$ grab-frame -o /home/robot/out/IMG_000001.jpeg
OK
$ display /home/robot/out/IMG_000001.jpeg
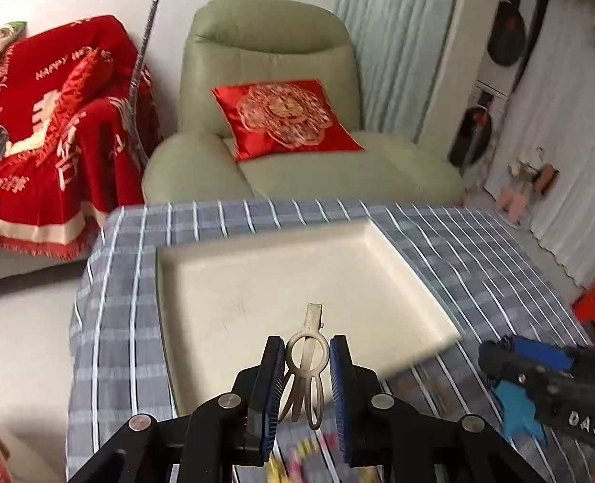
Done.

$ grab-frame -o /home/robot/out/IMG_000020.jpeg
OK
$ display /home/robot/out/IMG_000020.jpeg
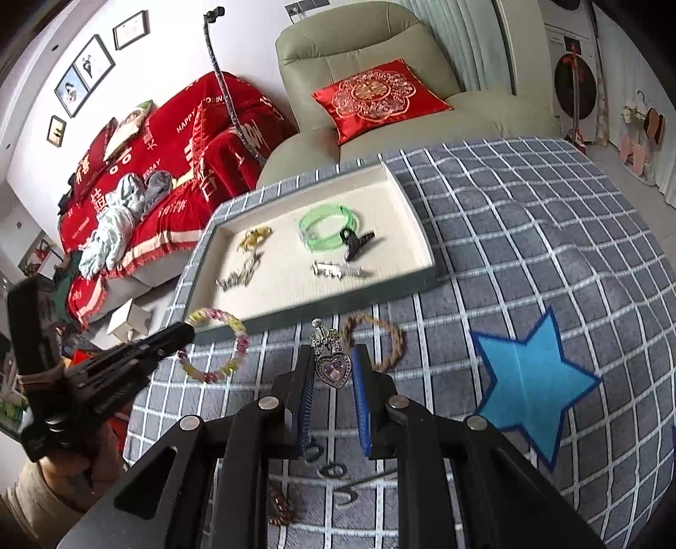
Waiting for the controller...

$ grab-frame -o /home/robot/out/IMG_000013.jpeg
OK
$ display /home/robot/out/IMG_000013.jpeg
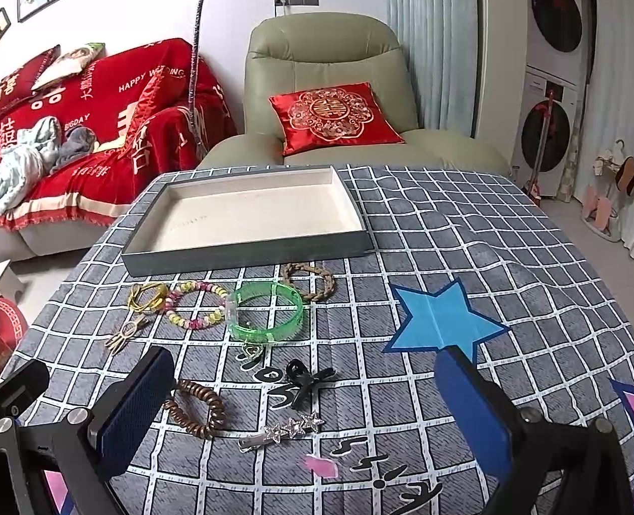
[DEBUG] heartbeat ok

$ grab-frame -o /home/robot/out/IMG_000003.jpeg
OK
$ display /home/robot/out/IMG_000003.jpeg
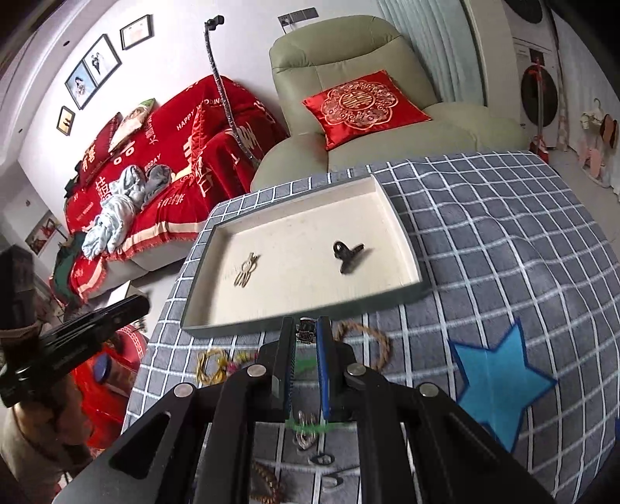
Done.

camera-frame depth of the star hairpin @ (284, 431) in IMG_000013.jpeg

0.19 metres

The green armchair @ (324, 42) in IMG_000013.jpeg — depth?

1.14 metres

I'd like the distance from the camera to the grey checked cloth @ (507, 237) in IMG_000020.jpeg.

0.23 metres

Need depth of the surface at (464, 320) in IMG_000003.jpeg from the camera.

0.19 metres

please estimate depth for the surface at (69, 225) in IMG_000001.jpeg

0.63 metres

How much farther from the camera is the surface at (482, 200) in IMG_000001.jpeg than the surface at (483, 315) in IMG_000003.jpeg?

1.88 metres

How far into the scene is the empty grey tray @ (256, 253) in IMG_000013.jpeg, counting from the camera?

0.33 metres

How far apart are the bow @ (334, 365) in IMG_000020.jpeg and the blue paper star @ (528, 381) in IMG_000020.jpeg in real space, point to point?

0.16 metres

